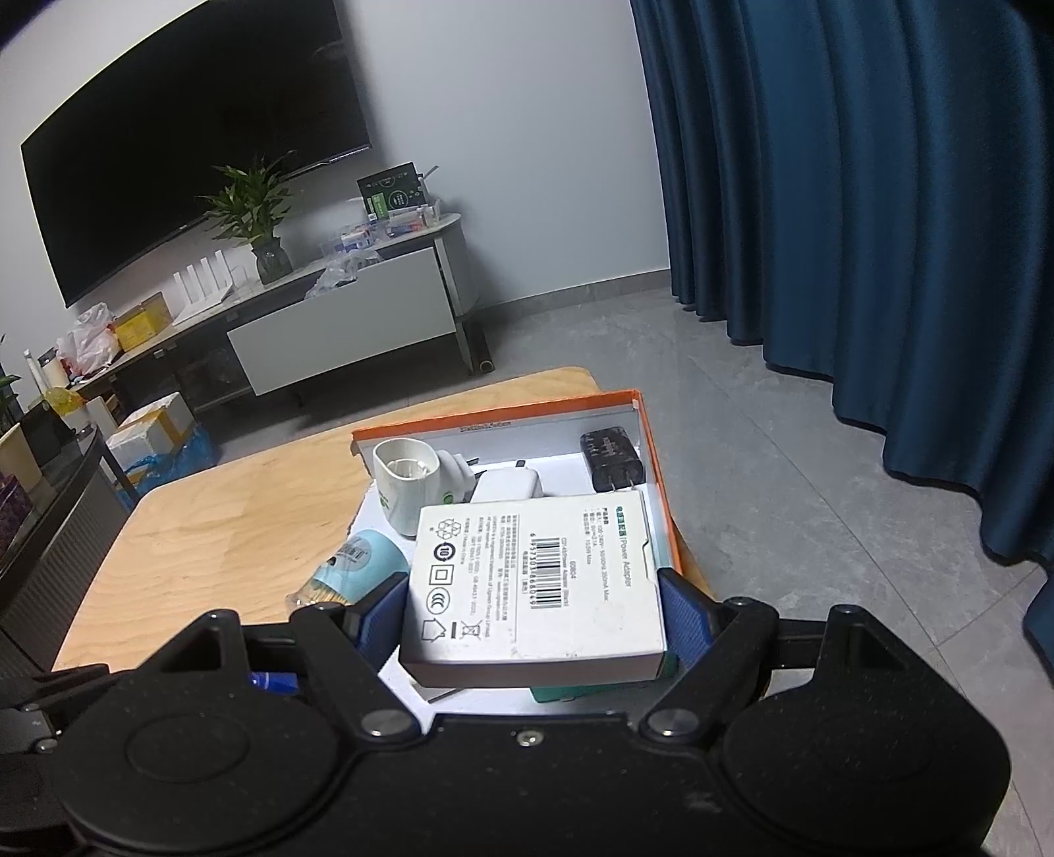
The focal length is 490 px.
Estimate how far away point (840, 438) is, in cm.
88.4
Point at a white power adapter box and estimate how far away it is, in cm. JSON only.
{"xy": [525, 593], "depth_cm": 12.6}
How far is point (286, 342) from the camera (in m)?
1.143
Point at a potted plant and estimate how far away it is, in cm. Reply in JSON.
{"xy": [247, 212], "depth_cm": 111.2}
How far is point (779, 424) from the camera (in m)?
0.960
